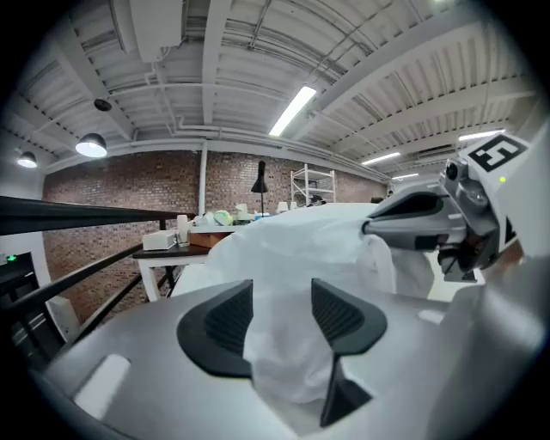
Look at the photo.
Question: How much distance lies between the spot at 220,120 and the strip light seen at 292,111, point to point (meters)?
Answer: 1.72m

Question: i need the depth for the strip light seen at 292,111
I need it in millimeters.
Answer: 1571mm

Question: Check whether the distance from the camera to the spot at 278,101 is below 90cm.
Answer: No

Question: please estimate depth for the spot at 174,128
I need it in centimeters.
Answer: 184cm

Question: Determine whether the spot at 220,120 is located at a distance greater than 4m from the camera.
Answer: No

